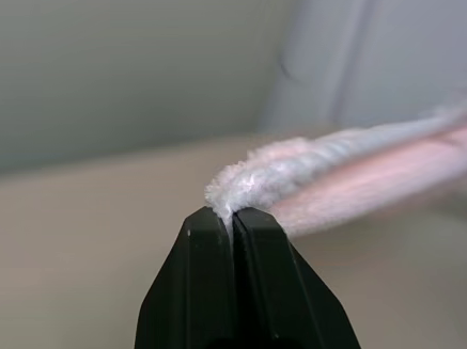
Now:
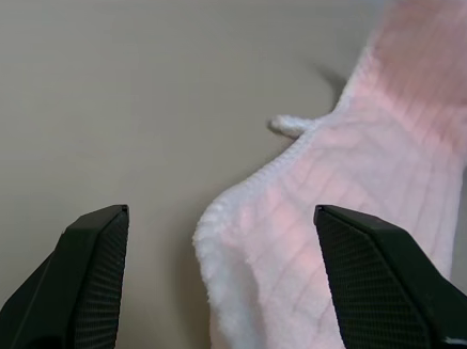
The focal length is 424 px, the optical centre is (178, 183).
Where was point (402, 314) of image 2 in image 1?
on the gripper
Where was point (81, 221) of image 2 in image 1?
on the gripper
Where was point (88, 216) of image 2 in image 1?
on the gripper
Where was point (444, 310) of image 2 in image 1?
on the gripper
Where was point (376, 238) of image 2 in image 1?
on the gripper
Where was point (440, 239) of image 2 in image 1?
out of view
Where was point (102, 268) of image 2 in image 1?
on the gripper
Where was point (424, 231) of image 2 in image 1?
out of view
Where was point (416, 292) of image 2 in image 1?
on the gripper
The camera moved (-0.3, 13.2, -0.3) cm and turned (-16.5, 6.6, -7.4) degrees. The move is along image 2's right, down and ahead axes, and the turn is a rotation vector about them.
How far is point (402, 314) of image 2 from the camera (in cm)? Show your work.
In image 1: it moves with the camera, so can't triangulate
Estimated depth ≈ 6.6 cm
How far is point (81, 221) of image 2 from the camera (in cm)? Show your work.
In image 1: it moves with the camera, so can't triangulate
Estimated depth ≈ 8.4 cm
